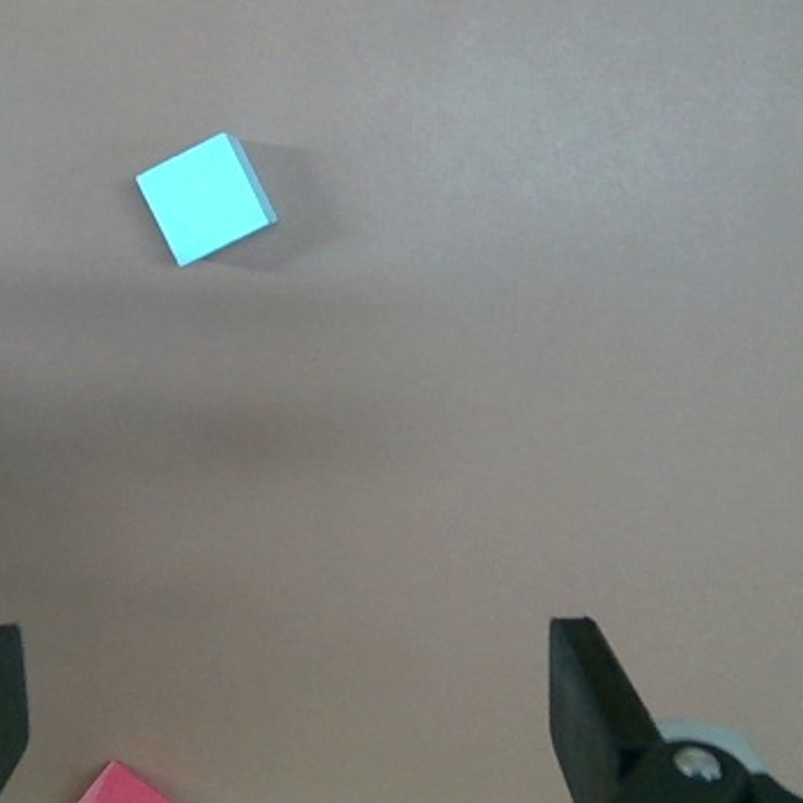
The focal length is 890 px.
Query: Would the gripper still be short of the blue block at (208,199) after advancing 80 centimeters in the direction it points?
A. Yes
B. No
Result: B.
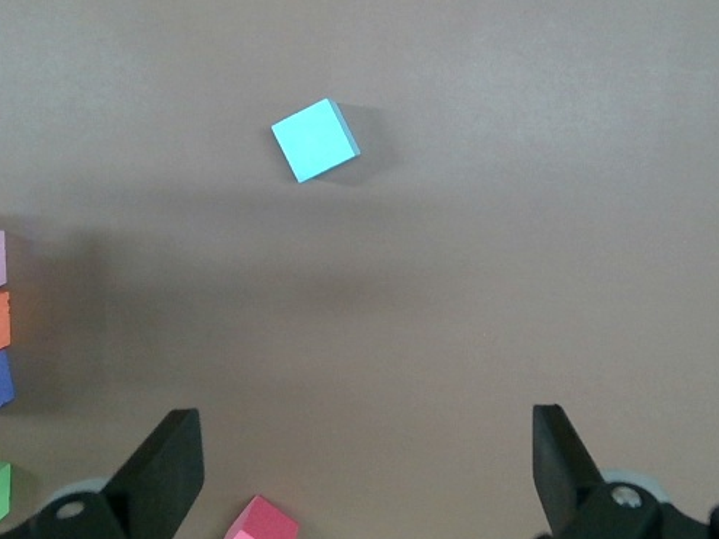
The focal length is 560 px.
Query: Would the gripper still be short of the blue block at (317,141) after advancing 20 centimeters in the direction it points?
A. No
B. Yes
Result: B.
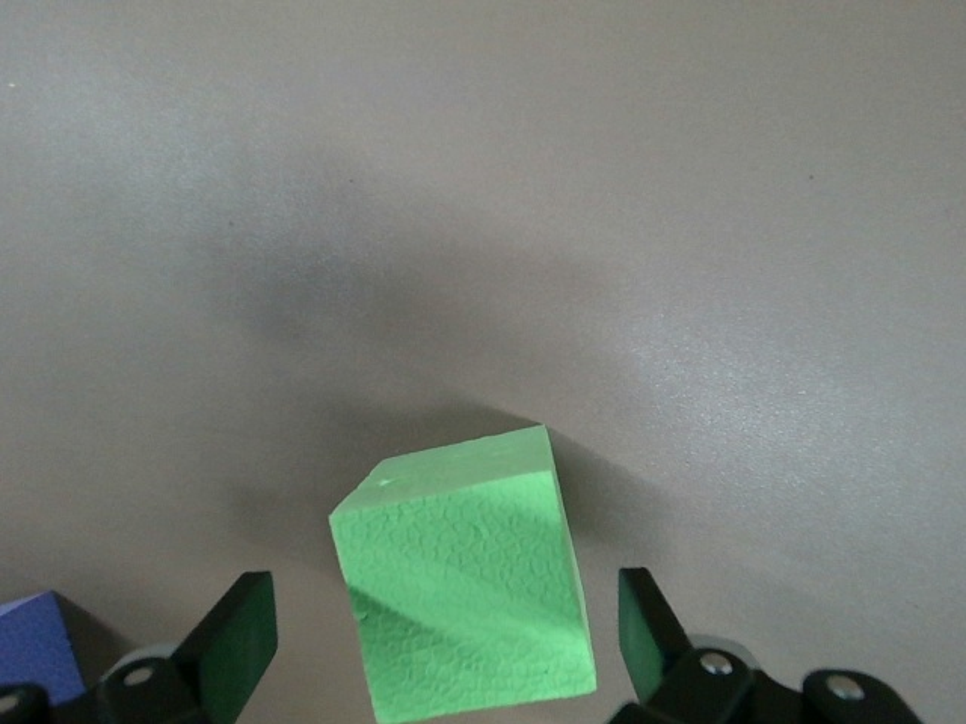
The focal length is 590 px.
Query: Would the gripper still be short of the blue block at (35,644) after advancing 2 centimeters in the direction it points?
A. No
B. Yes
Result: B.
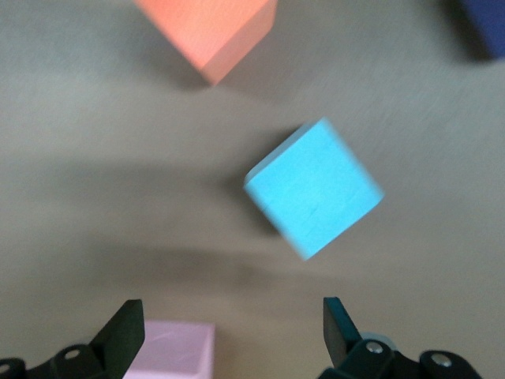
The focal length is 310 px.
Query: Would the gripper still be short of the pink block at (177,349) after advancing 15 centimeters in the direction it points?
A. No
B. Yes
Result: A.
